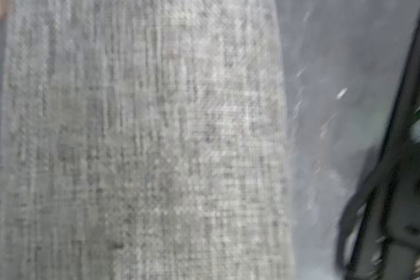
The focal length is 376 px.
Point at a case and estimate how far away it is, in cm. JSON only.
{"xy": [146, 199], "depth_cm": 6.9}
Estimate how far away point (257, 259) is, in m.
0.072
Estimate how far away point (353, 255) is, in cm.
28.4
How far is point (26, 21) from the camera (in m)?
0.076
